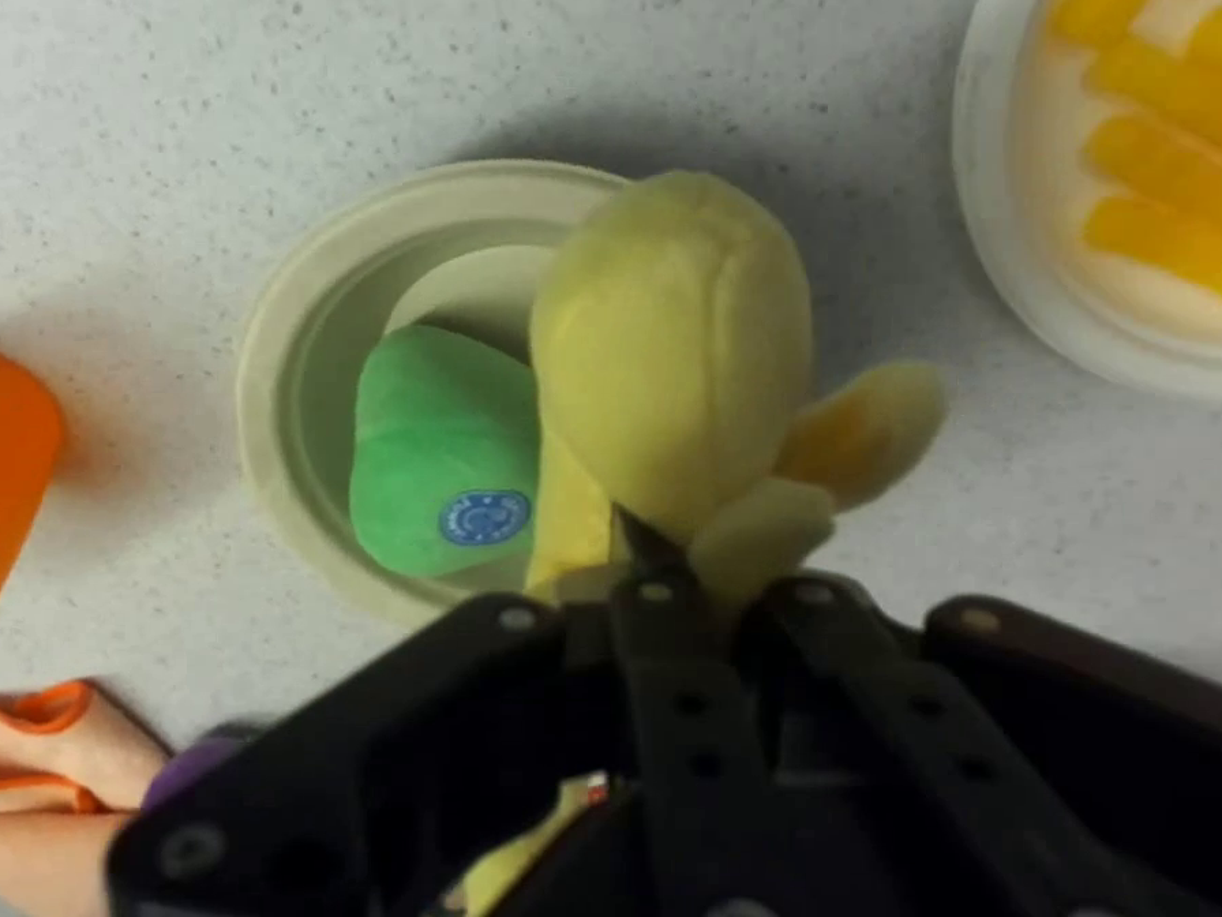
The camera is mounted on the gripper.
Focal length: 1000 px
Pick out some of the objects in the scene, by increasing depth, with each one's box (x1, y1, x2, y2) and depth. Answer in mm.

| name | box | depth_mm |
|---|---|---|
| green plush toy | [349, 325, 540, 577] | 247 |
| beige bowl | [237, 161, 625, 624] | 274 |

